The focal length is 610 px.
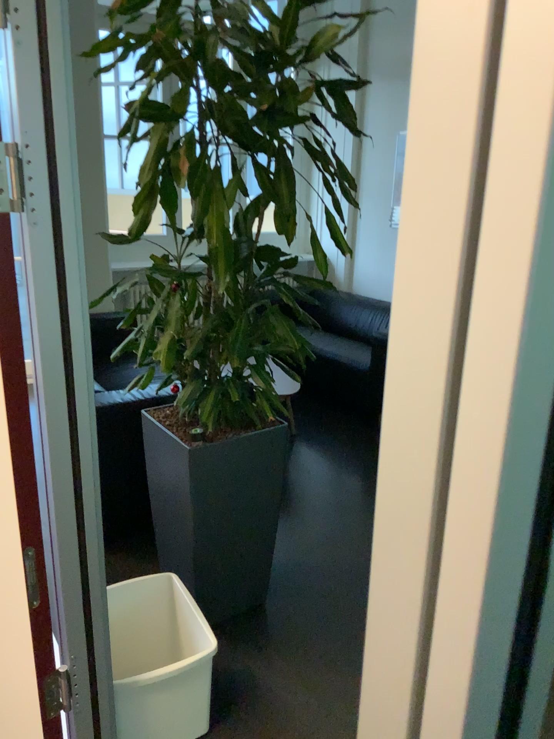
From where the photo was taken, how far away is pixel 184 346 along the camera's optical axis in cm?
205

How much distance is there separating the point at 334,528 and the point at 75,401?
6.02 feet

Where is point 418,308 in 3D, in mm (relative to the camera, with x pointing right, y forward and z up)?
(85, 366, 31)

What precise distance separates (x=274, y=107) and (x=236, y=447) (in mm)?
1070

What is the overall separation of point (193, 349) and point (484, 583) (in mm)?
1759

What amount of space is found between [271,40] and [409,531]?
1.73m

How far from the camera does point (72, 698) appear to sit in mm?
1447

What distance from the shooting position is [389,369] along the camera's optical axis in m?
0.38

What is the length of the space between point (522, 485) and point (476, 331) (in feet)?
0.30

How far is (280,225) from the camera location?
185 centimetres

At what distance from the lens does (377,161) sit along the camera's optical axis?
16.3 feet

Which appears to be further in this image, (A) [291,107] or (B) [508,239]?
(A) [291,107]

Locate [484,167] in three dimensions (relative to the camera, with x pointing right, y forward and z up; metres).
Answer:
(0.11, 0.31, 0.10)

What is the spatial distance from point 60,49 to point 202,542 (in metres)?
1.55

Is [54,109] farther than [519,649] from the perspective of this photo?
Yes

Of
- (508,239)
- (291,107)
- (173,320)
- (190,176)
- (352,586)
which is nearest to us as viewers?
(508,239)

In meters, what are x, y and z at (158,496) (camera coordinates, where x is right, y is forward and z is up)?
(-0.43, 2.25, -0.50)

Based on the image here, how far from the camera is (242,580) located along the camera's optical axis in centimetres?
226

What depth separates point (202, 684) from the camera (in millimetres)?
1741

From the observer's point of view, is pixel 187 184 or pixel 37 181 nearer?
pixel 37 181

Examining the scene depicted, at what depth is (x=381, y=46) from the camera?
15.4ft

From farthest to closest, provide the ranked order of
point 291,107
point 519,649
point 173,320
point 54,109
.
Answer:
point 173,320, point 291,107, point 54,109, point 519,649

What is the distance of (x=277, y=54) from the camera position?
1774 mm
